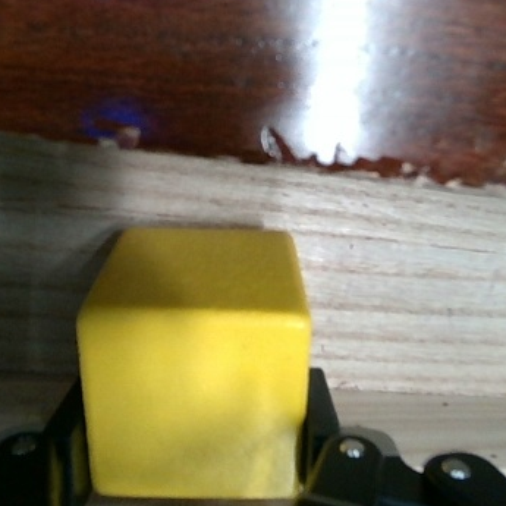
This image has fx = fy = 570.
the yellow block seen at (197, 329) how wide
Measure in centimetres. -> 4.9 cm
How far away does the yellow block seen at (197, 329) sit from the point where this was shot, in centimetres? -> 12.1 cm
